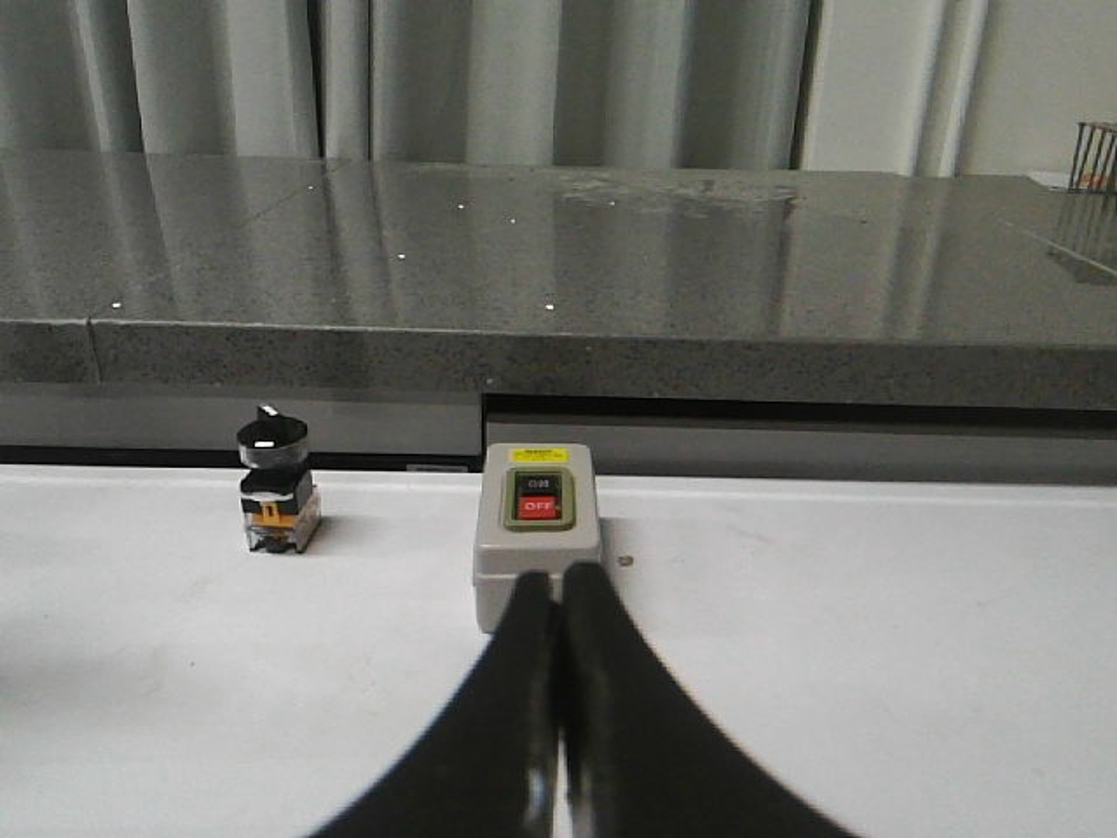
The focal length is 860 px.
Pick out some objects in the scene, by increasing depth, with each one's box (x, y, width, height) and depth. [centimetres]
gray emergency stop box: [473, 443, 129, 189], 40.4 cm
black wire rack: [1068, 122, 49, 74], 98.5 cm
gray curtain: [0, 0, 812, 168], 110.8 cm

